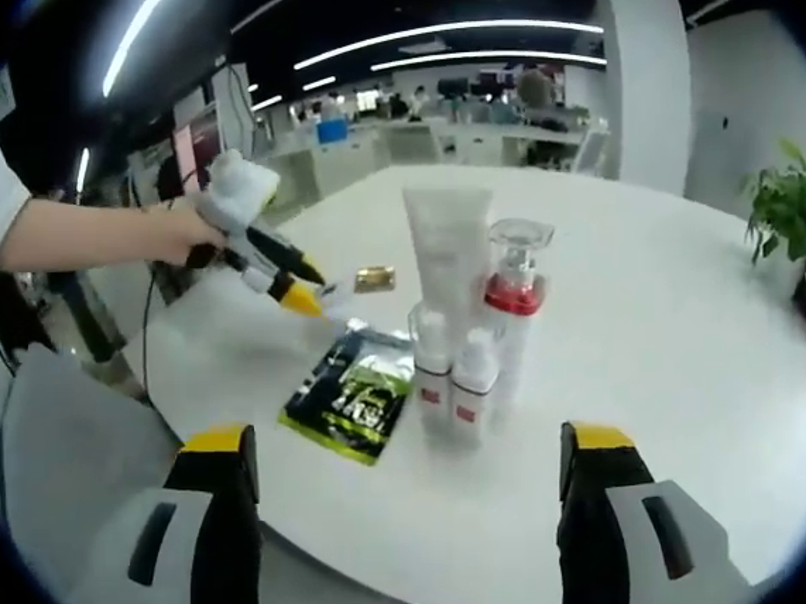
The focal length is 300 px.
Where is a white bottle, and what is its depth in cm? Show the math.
Position in the image: (476, 369)
Opposite edges: (451, 380), (493, 389)
Size in the image = sqrt((493 - 451)**2 + (389 - 380)**2) = 43 px
True size ~ 2.7 cm
Depth = focal length * true size / size in the image = 300 * 2.7 / 43 = 18.8 cm
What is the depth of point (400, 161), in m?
2.057
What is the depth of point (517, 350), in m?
0.193
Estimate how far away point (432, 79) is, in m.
3.877
